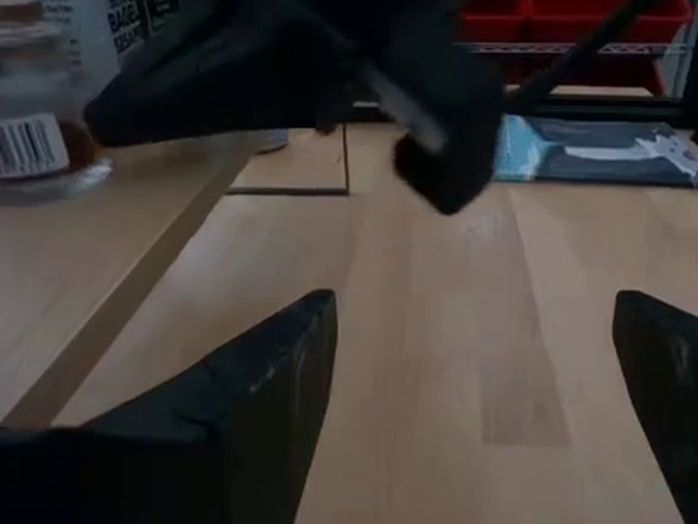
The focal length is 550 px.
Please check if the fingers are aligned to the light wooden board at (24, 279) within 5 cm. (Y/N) N
